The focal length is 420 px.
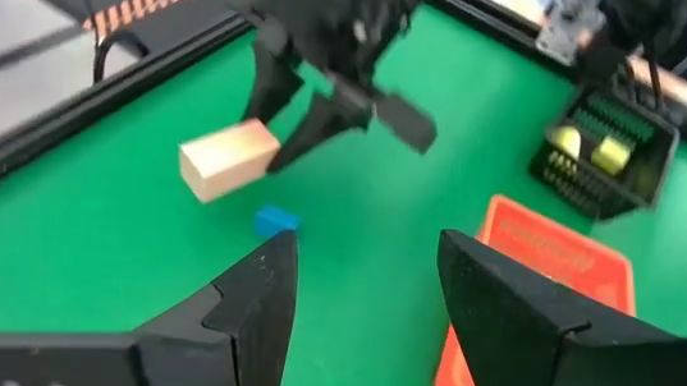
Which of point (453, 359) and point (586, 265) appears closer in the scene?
point (453, 359)

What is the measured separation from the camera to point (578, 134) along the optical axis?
0.441m

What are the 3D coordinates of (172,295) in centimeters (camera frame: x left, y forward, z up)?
(11.4, 27.2, -6.8)

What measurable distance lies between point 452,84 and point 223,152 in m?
0.315

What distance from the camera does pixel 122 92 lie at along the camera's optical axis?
13.41 inches

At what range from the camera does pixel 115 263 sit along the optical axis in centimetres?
27.5

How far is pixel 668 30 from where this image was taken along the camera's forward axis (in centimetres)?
48.1

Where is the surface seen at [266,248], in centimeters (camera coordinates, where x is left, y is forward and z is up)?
(1.7, 9.2, -1.2)

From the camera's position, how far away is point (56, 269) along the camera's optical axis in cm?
26.3

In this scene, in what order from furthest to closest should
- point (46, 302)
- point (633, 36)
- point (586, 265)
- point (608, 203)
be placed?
point (633, 36) → point (608, 203) → point (586, 265) → point (46, 302)

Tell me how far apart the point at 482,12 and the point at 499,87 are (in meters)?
0.145

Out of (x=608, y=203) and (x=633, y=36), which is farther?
(x=633, y=36)

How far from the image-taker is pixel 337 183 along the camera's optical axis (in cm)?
36.1

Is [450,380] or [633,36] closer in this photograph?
[450,380]

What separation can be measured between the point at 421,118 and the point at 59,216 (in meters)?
0.256

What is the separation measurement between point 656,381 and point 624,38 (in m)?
0.604

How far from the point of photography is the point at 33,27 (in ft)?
4.881

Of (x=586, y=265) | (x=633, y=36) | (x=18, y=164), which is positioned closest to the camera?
(x=18, y=164)

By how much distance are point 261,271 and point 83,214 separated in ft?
0.879

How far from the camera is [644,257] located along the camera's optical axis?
401 millimetres

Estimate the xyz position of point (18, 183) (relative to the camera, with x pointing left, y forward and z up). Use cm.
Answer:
(23.5, 28.8, 0.7)

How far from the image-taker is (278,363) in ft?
0.280

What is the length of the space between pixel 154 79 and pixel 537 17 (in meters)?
0.541
